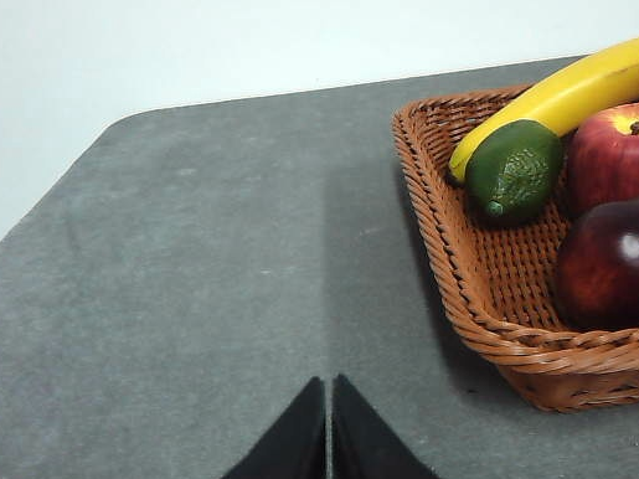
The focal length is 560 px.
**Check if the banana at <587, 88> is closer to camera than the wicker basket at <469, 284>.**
no

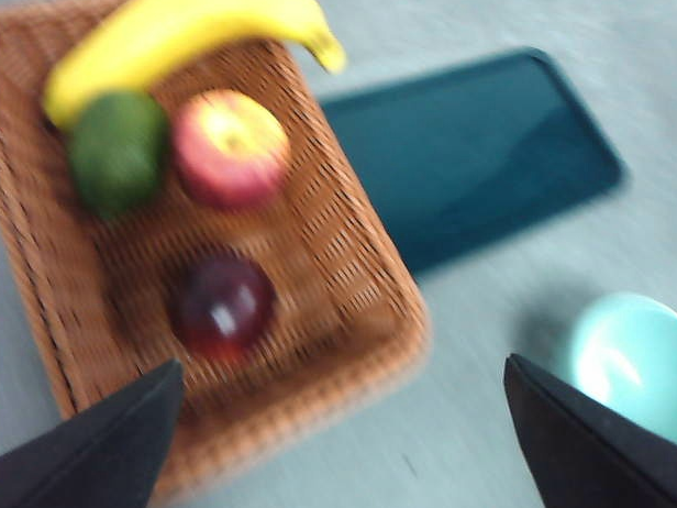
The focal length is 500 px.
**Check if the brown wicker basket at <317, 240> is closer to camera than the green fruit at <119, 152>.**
no

